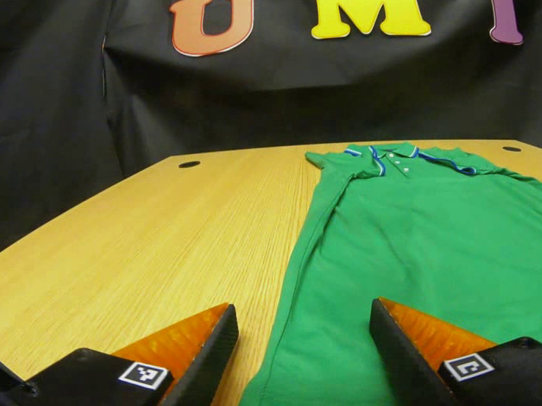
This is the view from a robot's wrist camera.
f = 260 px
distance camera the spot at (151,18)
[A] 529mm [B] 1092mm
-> [A] 529mm
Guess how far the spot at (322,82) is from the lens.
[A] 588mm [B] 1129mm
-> [A] 588mm
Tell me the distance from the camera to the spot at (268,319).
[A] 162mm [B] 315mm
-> [A] 162mm
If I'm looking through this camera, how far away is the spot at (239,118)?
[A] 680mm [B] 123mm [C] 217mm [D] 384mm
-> [A] 680mm
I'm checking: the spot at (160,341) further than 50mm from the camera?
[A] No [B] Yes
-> [B] Yes
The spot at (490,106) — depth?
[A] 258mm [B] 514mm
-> [B] 514mm
